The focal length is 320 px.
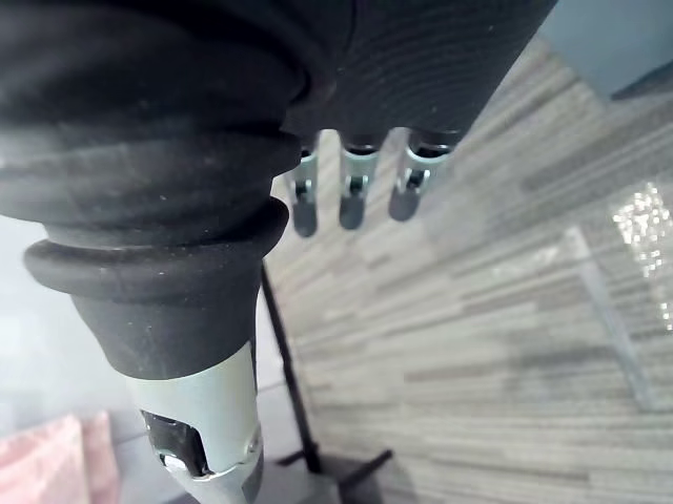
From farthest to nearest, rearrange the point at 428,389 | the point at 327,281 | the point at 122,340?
the point at 327,281
the point at 428,389
the point at 122,340

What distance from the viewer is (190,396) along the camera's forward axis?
6.5 centimetres

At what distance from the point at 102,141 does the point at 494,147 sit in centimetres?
66.6

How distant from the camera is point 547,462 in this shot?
0.571 metres

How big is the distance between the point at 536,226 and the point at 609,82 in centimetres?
22.3

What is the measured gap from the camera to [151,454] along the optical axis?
87.2 centimetres

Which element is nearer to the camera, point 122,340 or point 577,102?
point 122,340

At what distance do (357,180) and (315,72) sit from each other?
0.087 metres

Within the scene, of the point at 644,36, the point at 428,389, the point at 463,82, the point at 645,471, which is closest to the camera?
the point at 463,82

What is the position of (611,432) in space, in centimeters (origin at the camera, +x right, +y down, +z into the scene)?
(45.2, 27.0, 48.9)

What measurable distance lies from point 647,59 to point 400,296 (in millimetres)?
587

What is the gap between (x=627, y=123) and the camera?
0.434 meters

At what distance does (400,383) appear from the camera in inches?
32.99

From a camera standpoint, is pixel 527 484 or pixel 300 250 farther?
pixel 300 250

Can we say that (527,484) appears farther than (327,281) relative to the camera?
No

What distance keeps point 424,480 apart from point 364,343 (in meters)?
0.373

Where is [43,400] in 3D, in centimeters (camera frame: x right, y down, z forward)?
(-69.5, 34.0, 76.4)

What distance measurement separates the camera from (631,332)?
457mm

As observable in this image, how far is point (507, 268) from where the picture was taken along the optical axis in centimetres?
58.8

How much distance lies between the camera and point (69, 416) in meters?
0.772

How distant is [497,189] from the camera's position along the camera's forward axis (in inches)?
22.98

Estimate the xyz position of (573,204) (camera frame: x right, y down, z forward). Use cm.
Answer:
(39.0, -9.2, 49.6)
